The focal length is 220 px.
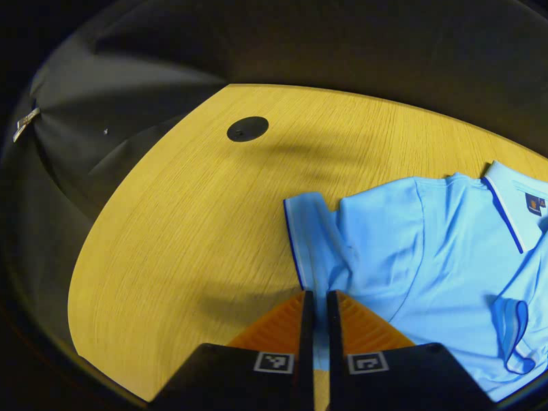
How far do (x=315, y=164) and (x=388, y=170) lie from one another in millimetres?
73

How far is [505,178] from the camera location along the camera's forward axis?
0.456 ft

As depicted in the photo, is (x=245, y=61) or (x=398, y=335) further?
(x=245, y=61)

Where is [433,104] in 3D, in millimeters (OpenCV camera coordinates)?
(204, -157, 203)

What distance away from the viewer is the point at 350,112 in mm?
240

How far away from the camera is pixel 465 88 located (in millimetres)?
147

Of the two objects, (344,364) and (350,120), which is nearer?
(344,364)

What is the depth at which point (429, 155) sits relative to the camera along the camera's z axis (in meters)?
0.187

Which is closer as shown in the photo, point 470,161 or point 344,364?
point 344,364

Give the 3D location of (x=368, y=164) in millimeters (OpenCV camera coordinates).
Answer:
(92, -46, 197)

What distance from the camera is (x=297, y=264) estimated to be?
161 mm

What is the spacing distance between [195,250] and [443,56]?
13.32 inches

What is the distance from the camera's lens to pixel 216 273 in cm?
17.4

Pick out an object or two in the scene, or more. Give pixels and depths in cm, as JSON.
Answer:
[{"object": "wooden table", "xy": [193, 223], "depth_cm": 20.4}]

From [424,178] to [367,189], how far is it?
63 millimetres

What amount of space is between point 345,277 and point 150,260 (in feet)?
0.610

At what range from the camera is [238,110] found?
280 millimetres

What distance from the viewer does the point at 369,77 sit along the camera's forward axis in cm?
21.3
